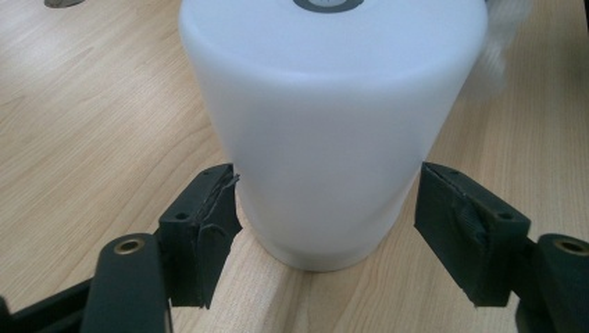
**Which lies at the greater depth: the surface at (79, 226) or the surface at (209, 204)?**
The surface at (79, 226)

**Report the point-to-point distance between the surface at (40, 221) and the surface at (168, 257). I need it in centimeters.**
16.1 centimeters

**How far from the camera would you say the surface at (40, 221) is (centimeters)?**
17.6 centimeters

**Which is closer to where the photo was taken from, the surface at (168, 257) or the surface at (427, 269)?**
The surface at (168, 257)

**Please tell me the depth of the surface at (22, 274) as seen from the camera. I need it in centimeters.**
15.8 centimeters

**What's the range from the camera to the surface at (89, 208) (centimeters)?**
18.0 centimeters

